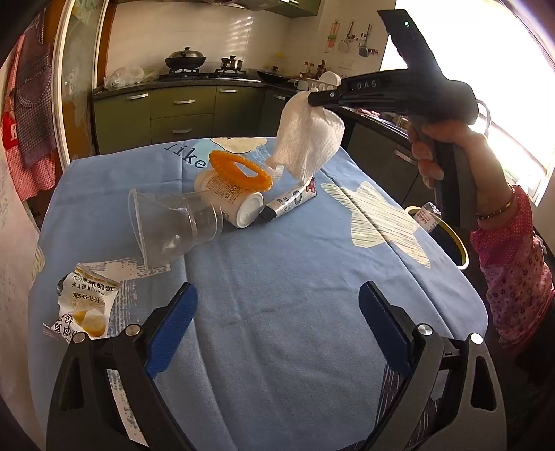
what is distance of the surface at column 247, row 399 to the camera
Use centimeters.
11 cm
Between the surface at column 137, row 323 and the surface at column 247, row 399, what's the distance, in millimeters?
106 mm
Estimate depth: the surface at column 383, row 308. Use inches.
3 in
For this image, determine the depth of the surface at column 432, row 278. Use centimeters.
24 cm
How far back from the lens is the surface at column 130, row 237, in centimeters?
20 cm
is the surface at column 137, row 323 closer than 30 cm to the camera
yes
